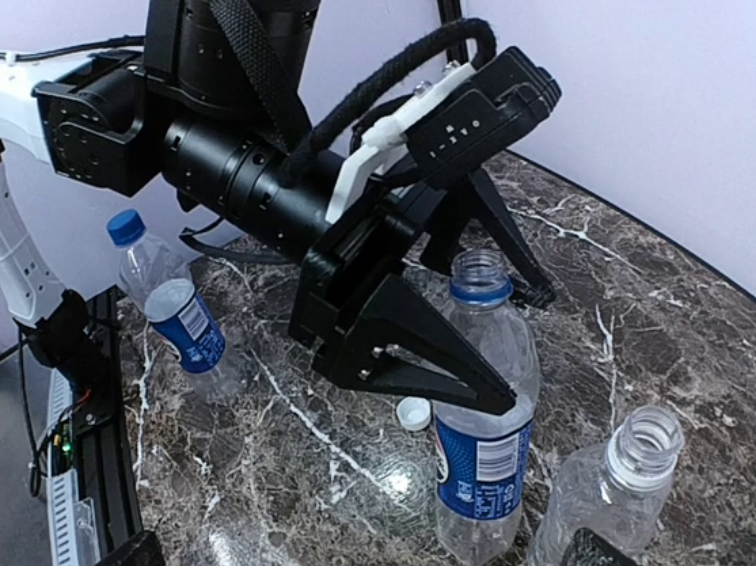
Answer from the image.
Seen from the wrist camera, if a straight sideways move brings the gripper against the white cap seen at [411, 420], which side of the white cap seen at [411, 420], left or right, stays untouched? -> Right.
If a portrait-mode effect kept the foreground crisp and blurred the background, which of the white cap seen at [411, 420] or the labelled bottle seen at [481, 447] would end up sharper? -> The labelled bottle.
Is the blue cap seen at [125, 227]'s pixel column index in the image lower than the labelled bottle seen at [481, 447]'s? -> Yes.
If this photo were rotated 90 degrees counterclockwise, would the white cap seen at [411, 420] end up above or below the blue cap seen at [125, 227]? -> Above.
